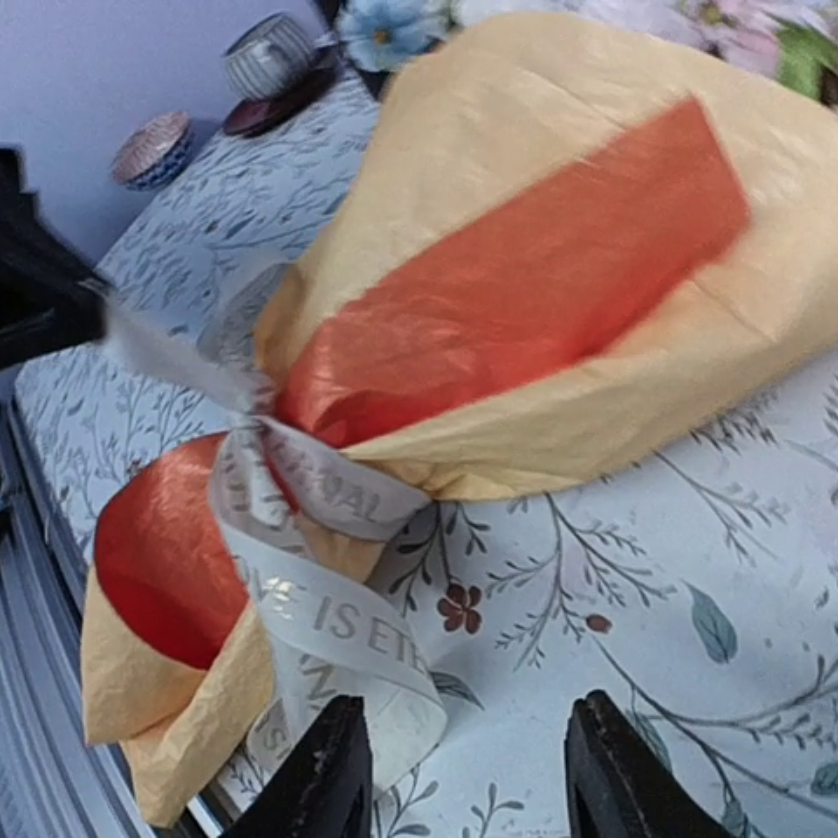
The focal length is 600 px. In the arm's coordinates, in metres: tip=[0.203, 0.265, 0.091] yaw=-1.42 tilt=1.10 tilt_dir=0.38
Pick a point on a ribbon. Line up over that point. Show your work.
Ribbon: at (339, 636)
Spot straight below the gripper: (586, 738)
Error right in the picture ≈ -0.043 m
Error up in the picture ≈ 0.025 m
Picture right, in the arm's axes = (cos(yaw), sin(yaw)) = (cos(-1.42), sin(-1.42)) = (0.150, -0.989)
Picture up, in the arm's axes = (-sin(yaw), cos(yaw)) = (0.989, 0.150)
Move = error right * picture right + error up * picture up = -0.043 * (0.150, -0.989) + 0.025 * (0.989, 0.150) = (0.018, 0.046) m
Goal = tip + move = (0.203, 0.265) + (0.018, 0.046) = (0.221, 0.311) m
Distance to move = sqrt(0.018^2 + 0.046^2) = 0.049 m
Already lined up (within 0.02 m)? 0.049 >= 0.02, so no
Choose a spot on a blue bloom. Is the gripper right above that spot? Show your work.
Blue bloom: at (384, 34)
Spot straight below the gripper: (586, 738)
Error right in the picture ≈ -0.041 m
Error up in the picture ≈ 0.351 m
Picture right, in the arm's axes = (cos(yaw), sin(yaw)) = (cos(-1.42), sin(-1.42)) = (0.150, -0.989)
Picture up, in the arm's axes = (-sin(yaw), cos(yaw)) = (0.989, 0.150)
Move = error right * picture right + error up * picture up = -0.041 * (0.150, -0.989) + 0.351 * (0.989, 0.150) = (0.341, 0.093) m
Goal = tip + move = (0.203, 0.265) + (0.341, 0.093) = (0.544, 0.358) m
Distance to move = sqrt(0.341^2 + 0.093^2) = 0.353 m
Lined up (within 0.02 m)? 0.353 >= 0.02, so no
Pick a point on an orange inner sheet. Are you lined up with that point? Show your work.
Orange inner sheet: at (524, 292)
Spot straight below the gripper: (586, 738)
Error right in the picture ≈ 0.016 m (as if seen from straight overhead; perspective puts the point's pixel left of the landing spot)
Error up in the picture ≈ 0.103 m
Picture right, in the arm's axes = (cos(yaw), sin(yaw)) = (cos(-1.42), sin(-1.42)) = (0.150, -0.989)
Picture up, in the arm's axes = (-sin(yaw), cos(yaw)) = (0.989, 0.150)
Move = error right * picture right + error up * picture up = 0.016 * (0.150, -0.989) + 0.103 * (0.989, 0.150) = (0.104, 0.000) m
Goal = tip + move = (0.203, 0.265) + (0.104, 0.000) = (0.307, 0.265) m
Distance to move = sqrt(0.104^2 + 0.000^2) = 0.104 m
Lined up (within 0.02 m)? 0.104 >= 0.02, so no
